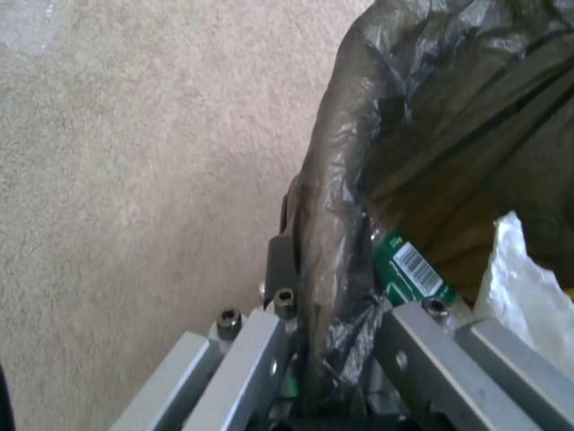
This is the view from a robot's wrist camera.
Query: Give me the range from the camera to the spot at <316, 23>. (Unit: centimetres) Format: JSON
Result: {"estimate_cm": 41.3}
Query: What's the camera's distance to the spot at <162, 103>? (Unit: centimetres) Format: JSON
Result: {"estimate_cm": 33.7}
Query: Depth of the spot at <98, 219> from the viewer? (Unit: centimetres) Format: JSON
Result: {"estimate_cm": 29.7}
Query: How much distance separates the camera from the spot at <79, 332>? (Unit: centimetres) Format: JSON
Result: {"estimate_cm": 27.5}
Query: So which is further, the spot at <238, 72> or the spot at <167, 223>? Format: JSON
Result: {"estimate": "spot at <238, 72>"}
